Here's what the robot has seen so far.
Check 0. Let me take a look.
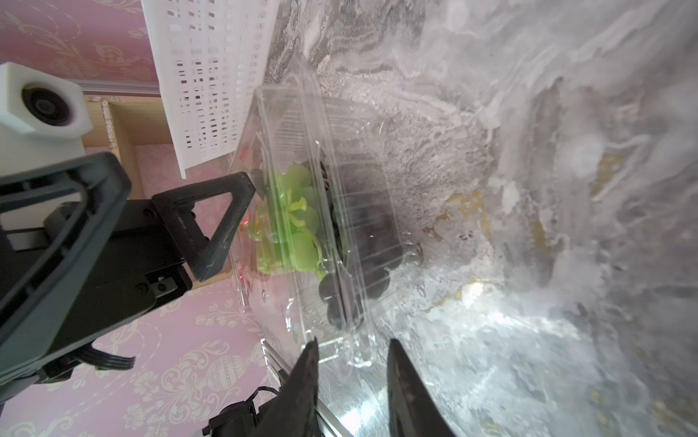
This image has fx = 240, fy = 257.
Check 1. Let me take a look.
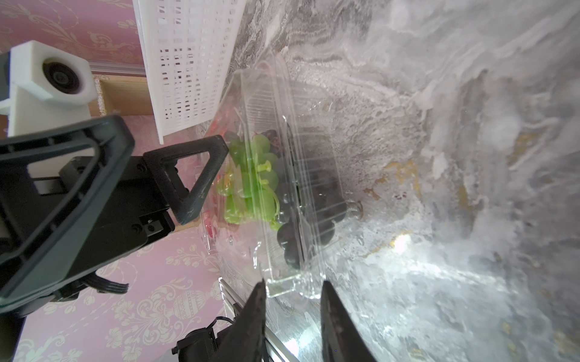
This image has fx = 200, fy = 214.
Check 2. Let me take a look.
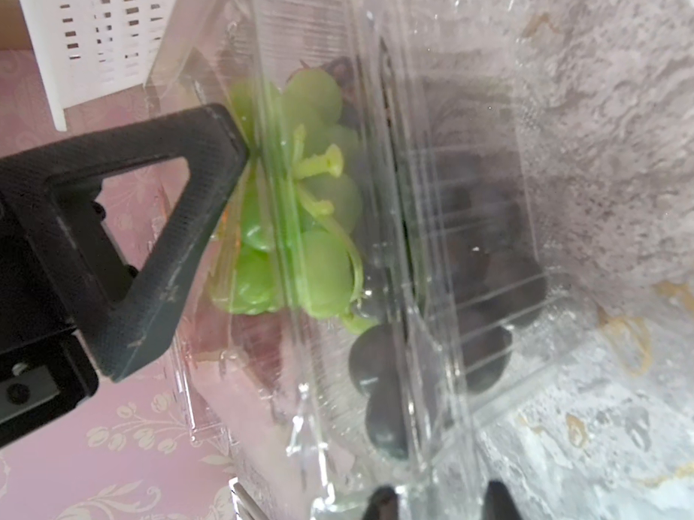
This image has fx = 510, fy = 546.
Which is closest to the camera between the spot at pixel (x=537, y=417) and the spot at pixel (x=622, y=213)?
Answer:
It looks like the spot at pixel (x=622, y=213) is nearer.
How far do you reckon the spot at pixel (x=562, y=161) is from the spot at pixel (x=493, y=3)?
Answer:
roughly 4.5 cm
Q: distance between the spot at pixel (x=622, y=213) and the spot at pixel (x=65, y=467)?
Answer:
roughly 76.2 cm
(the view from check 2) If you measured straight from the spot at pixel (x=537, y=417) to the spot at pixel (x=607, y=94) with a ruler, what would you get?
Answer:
I get 9.0 cm.
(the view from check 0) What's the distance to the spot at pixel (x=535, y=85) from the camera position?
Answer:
It's 8.4 cm away.
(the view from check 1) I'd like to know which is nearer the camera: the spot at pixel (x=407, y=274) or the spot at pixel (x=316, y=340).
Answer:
The nearer one is the spot at pixel (x=407, y=274).
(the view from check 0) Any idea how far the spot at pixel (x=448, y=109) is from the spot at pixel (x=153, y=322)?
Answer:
Somewhere around 81.0 cm.
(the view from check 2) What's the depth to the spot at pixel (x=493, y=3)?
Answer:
12.9 cm from the camera.
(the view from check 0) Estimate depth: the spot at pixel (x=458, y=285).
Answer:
The spot at pixel (x=458, y=285) sits about 12.5 cm away.
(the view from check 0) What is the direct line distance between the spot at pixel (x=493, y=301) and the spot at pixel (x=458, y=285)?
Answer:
Around 1.7 cm.
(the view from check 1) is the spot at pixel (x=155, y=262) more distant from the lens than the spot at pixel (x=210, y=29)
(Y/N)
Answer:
Y.
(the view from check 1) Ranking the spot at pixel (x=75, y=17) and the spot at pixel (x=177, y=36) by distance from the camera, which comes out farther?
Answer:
Farther: the spot at pixel (x=75, y=17)
